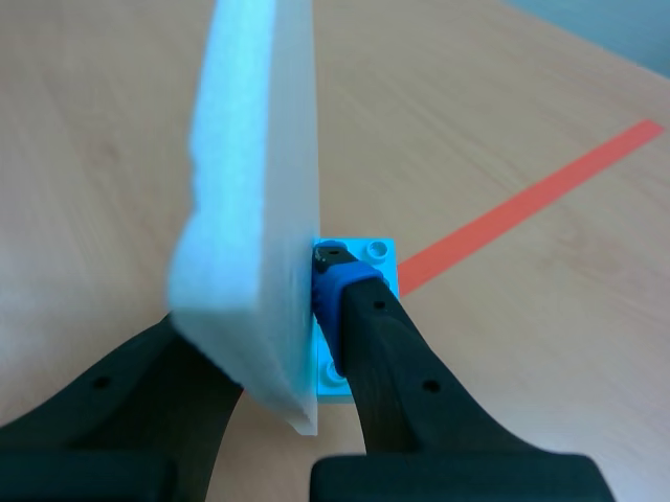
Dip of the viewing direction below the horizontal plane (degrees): 52 deg
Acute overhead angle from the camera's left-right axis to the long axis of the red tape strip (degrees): 34 deg
